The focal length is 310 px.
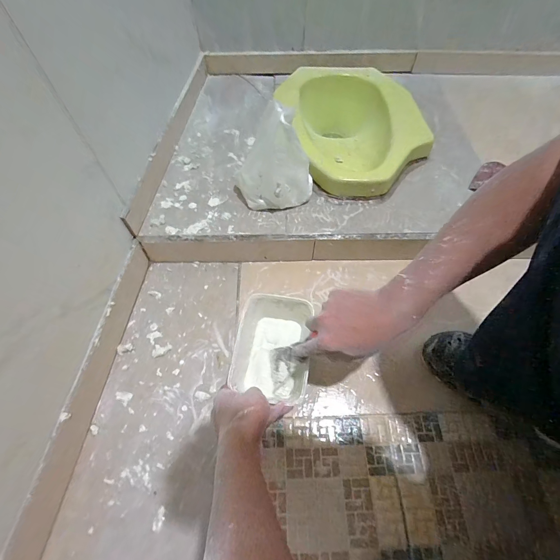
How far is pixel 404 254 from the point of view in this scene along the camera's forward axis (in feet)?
2.083

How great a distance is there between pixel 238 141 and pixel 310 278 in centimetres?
38.7

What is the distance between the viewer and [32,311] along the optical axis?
15.51 inches

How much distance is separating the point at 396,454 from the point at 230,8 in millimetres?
1100

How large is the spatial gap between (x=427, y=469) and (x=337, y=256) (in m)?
0.395

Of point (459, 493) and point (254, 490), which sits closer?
point (254, 490)

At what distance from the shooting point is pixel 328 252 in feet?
2.078

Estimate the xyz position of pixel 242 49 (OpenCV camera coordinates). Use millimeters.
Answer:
(-113, -696, 922)

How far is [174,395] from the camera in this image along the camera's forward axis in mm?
517

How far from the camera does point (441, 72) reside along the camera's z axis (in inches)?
36.55

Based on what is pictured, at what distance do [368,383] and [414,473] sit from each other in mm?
140

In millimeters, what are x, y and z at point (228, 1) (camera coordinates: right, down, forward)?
(-136, -729, 802)

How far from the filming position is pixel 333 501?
449 millimetres

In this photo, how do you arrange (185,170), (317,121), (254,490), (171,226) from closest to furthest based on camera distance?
(254,490) < (171,226) < (185,170) < (317,121)

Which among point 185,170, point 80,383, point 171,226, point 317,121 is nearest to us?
point 80,383

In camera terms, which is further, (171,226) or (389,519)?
(171,226)

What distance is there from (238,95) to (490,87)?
808 mm

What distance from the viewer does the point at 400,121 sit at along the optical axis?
3.020 ft

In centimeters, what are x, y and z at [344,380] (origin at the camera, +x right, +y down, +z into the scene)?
(11.1, 17.4, 53.1)

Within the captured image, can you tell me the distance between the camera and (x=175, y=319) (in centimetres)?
58.6

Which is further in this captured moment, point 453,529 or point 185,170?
point 185,170

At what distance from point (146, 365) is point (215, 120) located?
619mm

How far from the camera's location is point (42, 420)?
1.345 ft
